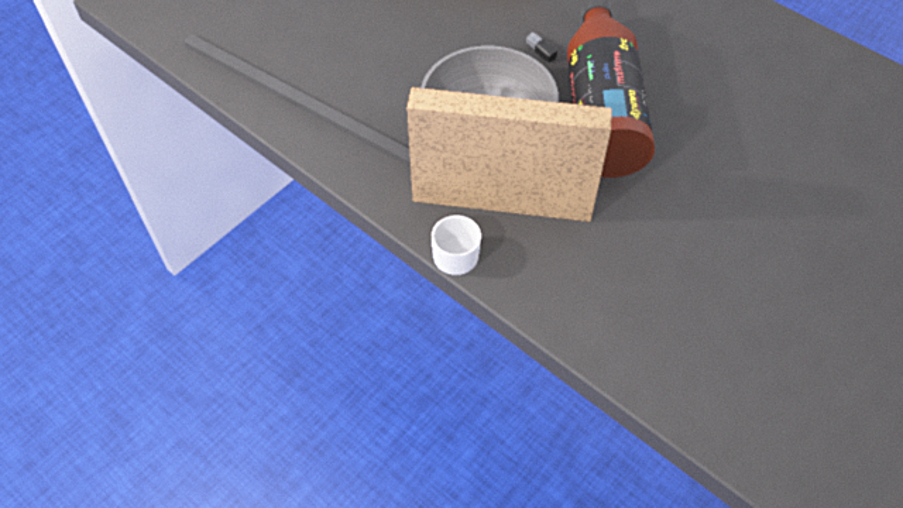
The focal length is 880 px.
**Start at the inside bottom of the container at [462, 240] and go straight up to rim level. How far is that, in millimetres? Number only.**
30

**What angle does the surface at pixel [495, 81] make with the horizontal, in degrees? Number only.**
54

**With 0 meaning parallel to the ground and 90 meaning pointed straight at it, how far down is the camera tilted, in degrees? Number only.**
56

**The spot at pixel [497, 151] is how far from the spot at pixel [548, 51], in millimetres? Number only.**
216

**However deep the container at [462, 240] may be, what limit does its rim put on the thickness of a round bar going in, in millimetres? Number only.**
40

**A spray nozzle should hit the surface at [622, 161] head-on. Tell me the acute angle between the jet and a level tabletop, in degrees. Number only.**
0

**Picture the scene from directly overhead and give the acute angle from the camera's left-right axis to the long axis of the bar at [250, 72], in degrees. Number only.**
34

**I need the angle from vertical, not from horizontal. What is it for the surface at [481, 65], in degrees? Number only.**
21

